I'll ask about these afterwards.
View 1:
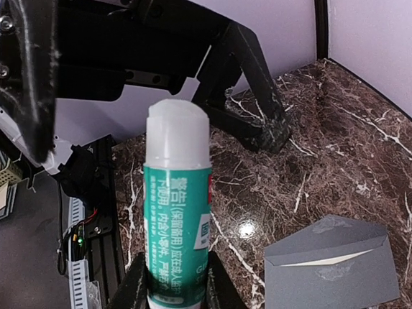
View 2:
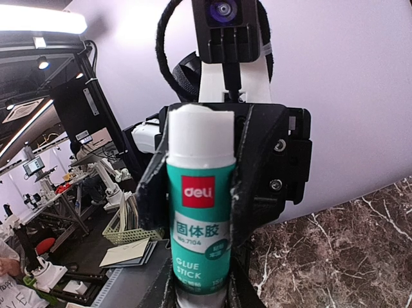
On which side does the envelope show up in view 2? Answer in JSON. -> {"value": "left"}
